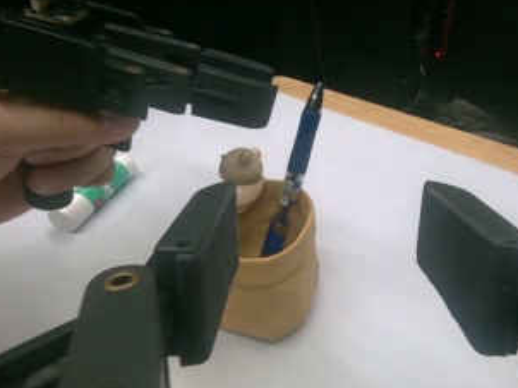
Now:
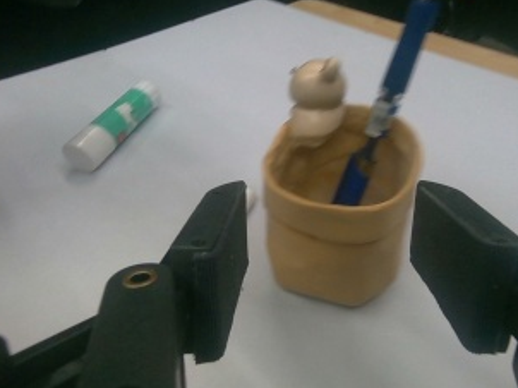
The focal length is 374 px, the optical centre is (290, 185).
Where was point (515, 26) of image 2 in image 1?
[482, 89]
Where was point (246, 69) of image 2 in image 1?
[213, 141]
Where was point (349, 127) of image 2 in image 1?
[269, 196]
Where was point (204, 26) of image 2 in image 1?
hidden
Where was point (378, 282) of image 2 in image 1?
[289, 319]
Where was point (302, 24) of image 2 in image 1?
hidden
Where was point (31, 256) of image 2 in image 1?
[13, 305]
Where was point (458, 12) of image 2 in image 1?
[430, 77]
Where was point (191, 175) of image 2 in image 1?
[155, 235]
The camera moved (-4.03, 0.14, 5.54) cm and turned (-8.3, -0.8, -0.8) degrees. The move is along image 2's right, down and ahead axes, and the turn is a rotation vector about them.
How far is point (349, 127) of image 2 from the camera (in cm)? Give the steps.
Match in image 1: (269, 196)
Lens distortion: small
Corrected for the turn = (269, 196) rotated by (8.3, 0.8, 0.8) degrees = (274, 141)
Disparity in x = 274 - 349 = -75 px
Pixels from centre = 274 - 290 = -16 px
Depth = (focal length · move right - pixels from centre · move ahead) / disparity = (374 · (-4.03) - (-16) · 5.54) / (-75) = (-1507.22 - (-88.64)) / (-75) = -1418.58 / (-75) = 18.9 cm
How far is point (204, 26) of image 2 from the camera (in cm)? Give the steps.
Match in image 1: hidden, so can't triangulate
Depth ≈ 48.5 cm
